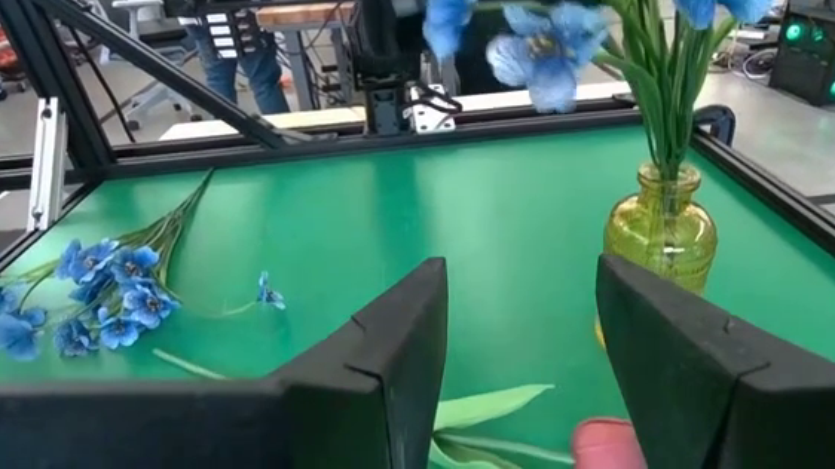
Is the red bud at [603, 445] inside 9.1 inches of the manipulator's finger tips? Reply YES or NO.
YES
left shift needed to align gripper with the small yellow vase at [661, 229]? Reply YES or NO.
NO
Please estimate how far the small yellow vase at [661, 229] lies ahead of the gripper tips along its pointing axis.
The remaining forward travel before the fingers are even with the small yellow vase at [661, 229] is 3.4 inches.
